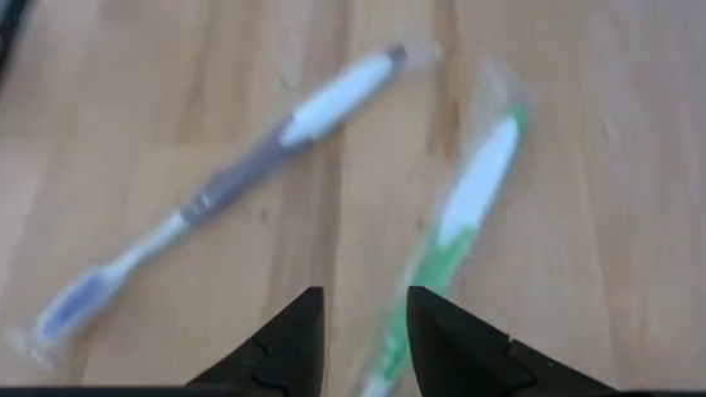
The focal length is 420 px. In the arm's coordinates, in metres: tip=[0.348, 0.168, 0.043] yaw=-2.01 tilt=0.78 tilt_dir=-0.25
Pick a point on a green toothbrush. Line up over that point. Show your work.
Green toothbrush: pixel (457, 211)
Spot straight below the gripper: (375, 330)
Gap right in the image ~ 0.032 m
Gap up in the image ~ 0.042 m
Image right, in the arm's axes = (cos(yaw), sin(yaw)) = (cos(-2.01), sin(-2.01)) = (-0.425, -0.905)
Image up, in the arm's axes = (-sin(yaw), cos(yaw)) = (0.905, -0.425)
Move = gap right * image right + gap up * image up = 0.032 * (-0.425, -0.905) + 0.042 * (0.905, -0.425) = (0.024, -0.047) m
New position = tip + move = (0.348, 0.168) + (0.024, -0.047) = (0.372, 0.121) m
Length of the move = sqrt(0.024**2 + (-0.047)**2) = 0.053 m
Already lined up (within 0.02 m)? 0.053 >= 0.02, so no
